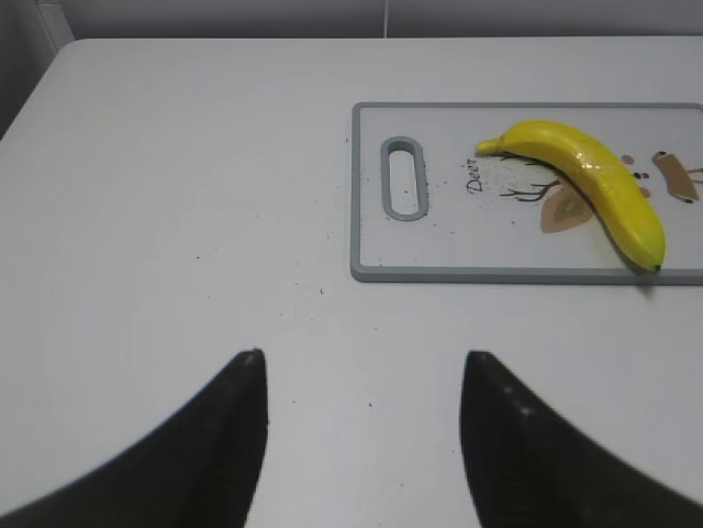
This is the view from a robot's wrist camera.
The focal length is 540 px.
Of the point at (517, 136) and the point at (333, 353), the point at (333, 353) is lower.
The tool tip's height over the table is twenty-three centimetres.
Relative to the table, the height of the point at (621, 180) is four centimetres.
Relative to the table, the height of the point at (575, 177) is two centimetres.
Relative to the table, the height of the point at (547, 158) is two centimetres.
